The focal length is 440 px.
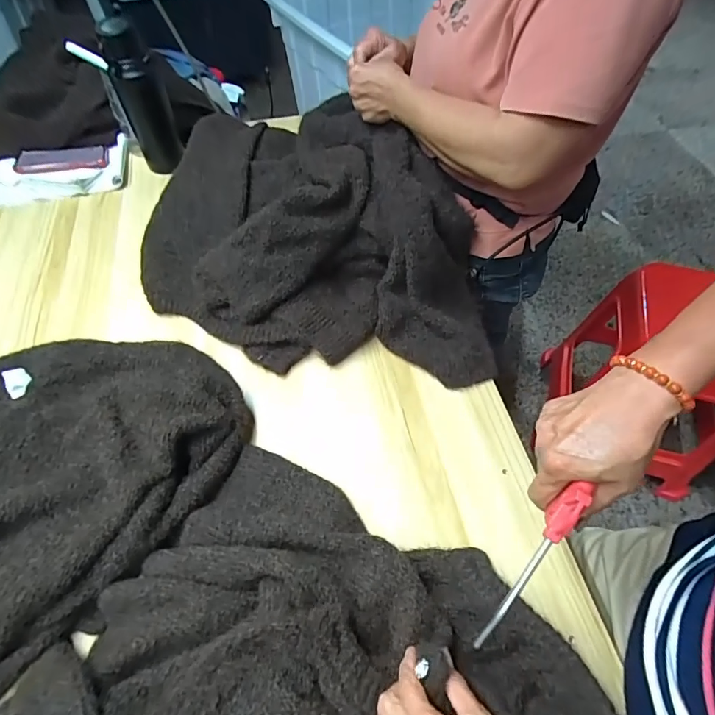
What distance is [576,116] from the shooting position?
1.494 ft

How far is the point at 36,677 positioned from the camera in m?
0.39

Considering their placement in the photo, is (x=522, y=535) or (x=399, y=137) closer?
(x=522, y=535)

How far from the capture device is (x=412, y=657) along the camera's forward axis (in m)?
0.38

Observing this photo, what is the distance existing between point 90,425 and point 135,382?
7.0 cm

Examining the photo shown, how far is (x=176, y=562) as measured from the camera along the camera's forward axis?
449mm

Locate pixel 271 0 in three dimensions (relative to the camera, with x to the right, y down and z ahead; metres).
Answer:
(-0.240, -0.991, 1.208)

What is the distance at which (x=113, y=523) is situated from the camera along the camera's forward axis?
0.45m

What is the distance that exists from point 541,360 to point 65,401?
136.6cm

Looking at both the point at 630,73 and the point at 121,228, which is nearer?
the point at 630,73

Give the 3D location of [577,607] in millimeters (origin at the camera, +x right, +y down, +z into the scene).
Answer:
(234, 265, 463)

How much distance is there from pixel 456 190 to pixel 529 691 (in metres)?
0.61

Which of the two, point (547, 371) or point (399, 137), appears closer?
point (399, 137)

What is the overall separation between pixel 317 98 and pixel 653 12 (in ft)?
3.51

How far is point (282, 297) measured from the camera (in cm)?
62.4

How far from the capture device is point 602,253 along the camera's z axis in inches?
68.80

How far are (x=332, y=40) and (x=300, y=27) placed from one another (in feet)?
0.52

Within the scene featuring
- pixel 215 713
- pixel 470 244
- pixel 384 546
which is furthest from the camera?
pixel 470 244

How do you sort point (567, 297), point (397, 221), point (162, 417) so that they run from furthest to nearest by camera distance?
1. point (567, 297)
2. point (397, 221)
3. point (162, 417)

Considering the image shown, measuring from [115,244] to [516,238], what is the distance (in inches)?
27.04

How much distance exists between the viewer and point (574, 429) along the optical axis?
340 mm

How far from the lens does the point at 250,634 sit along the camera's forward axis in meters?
0.37

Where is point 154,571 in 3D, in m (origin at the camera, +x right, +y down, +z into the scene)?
(-0.211, 0.222, 0.453)
